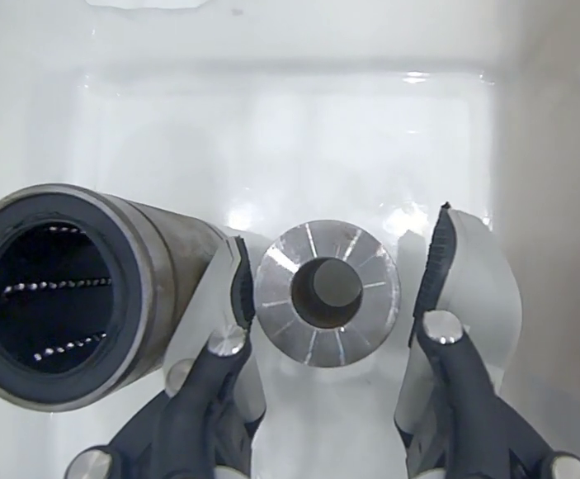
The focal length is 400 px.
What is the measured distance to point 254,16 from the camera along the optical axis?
13.0 centimetres

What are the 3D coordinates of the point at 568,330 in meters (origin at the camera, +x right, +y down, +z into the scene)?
(0.071, 0.024, 0.092)

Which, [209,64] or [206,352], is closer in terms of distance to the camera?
[206,352]

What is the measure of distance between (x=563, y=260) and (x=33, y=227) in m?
0.131

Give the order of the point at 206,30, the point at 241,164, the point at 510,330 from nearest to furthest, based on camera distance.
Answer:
the point at 510,330, the point at 206,30, the point at 241,164

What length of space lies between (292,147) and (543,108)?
0.295 ft

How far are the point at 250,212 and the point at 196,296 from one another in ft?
0.199

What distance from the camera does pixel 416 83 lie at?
147mm

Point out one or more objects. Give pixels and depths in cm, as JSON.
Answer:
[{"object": "small silver metal bushing", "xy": [327, 315], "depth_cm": 10.6}, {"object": "larger steel linear bearing", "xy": [56, 297], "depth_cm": 11.0}]

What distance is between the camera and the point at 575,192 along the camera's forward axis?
0.301 feet

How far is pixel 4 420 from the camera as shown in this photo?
0.554ft

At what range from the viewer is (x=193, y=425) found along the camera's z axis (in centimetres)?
7.3

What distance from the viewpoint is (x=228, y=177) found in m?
0.161

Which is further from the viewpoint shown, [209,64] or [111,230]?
[209,64]

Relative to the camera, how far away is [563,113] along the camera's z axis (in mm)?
98

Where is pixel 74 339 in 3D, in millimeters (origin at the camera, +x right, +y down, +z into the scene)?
(-56, 26, 110)

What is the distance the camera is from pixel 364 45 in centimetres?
13.9

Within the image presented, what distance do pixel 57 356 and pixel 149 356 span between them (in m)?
0.026
